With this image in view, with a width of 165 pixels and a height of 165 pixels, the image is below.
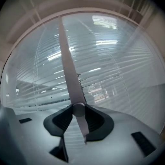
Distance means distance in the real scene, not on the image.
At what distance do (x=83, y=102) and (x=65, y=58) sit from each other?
0.470ft

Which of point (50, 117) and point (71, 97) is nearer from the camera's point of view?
point (50, 117)

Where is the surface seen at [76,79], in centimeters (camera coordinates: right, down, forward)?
(-1.6, -0.7, 12.3)

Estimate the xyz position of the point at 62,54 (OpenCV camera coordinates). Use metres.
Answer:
(-0.067, -0.096, 0.143)

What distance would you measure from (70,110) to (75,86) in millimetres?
57

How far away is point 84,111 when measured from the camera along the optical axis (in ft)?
0.35

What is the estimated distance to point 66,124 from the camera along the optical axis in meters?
0.08

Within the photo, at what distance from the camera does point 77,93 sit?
11.6cm

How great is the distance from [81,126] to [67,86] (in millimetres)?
123

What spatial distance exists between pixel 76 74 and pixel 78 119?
0.12 m

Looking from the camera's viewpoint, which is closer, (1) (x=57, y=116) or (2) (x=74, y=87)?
(1) (x=57, y=116)

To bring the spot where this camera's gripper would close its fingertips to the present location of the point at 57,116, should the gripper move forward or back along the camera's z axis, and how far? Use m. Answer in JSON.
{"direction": "back", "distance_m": 0.051}

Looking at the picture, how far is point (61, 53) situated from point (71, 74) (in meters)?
0.09

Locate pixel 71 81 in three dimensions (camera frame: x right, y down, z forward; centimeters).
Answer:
(-2.8, -0.4, 12.4)

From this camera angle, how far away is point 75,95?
116 mm

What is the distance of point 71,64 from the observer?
132 mm

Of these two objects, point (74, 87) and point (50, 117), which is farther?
point (74, 87)

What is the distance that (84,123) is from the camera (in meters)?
0.11

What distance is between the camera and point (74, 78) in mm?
125

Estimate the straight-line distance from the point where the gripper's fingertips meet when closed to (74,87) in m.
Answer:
0.04

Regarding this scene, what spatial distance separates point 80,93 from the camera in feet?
0.38

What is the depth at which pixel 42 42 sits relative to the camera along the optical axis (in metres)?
0.19

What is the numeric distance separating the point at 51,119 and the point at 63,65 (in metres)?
0.14

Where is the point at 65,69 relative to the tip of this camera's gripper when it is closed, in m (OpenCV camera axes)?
(-0.031, -0.089, 0.025)
